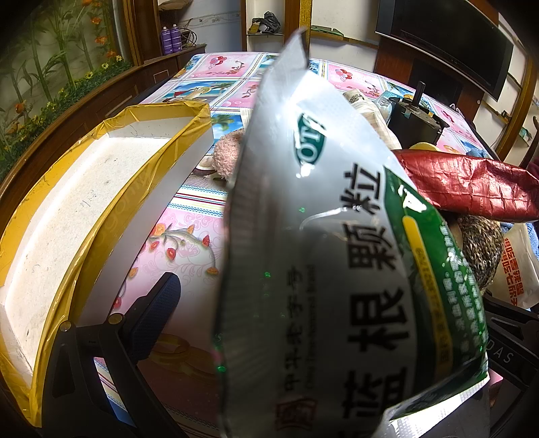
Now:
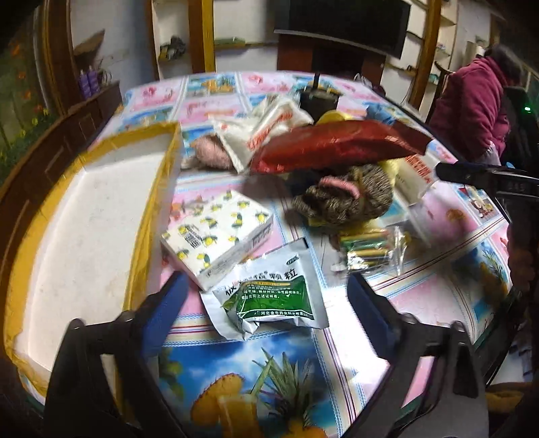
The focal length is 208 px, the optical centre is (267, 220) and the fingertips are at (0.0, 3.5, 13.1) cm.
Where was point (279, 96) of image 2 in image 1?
[363, 99]
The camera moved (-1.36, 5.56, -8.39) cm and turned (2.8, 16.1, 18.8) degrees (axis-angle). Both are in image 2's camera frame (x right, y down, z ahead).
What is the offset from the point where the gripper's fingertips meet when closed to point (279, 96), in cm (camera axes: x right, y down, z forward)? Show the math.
Same point in image 1: (363, 99)
Lens distortion: too large to triangulate
Depth ≈ 23.4 cm
Right of the camera ≈ 1.6 cm
Down from the camera ≈ -15.9 cm
Offset = (right, down, depth) - fingertips = (1.6, -15.9, 23.4) - (0.0, 3.5, 13.1) = (1.6, -19.4, 10.3) cm
If I closed now, would that point be between the fingertips? no
